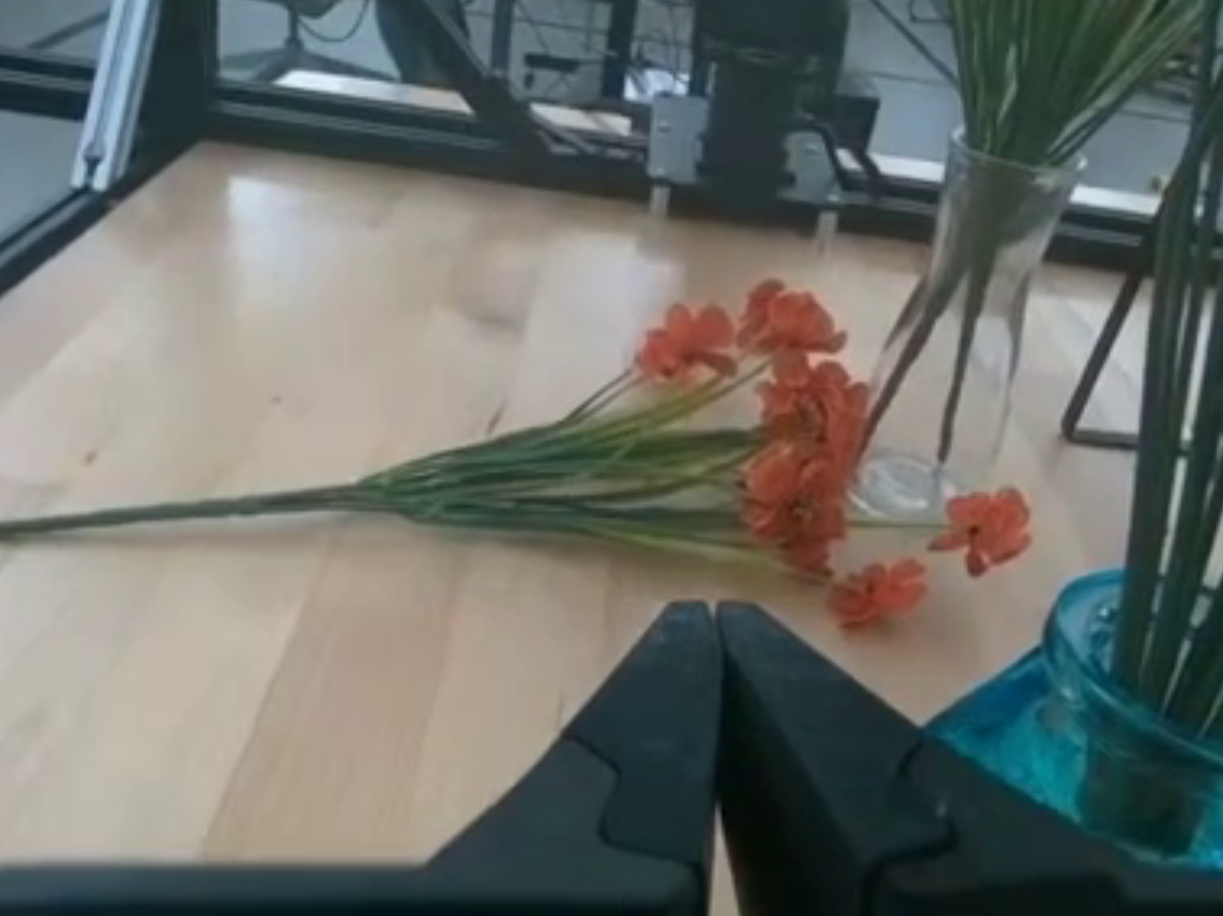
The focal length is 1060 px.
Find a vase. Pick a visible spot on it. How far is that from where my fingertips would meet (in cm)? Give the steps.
Where the fingertips would meet: pixel (723, 663), depth ≈ 10.9 cm
Vase: pixel (949, 357), depth ≈ 40.5 cm
Forward = object depth - fingertip depth = 40.5 - 10.9 = 29.6 cm
Right of the fingertips ≈ 11.6 cm
Down from the fingertips ≈ -6.7 cm
Distance = √(forward² + right² + down²) = √(29.6² + 11.6² + (-6.7)²) = 32.5 cm
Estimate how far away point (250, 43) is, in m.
0.673
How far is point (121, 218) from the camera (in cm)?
54.3
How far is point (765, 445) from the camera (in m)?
0.370
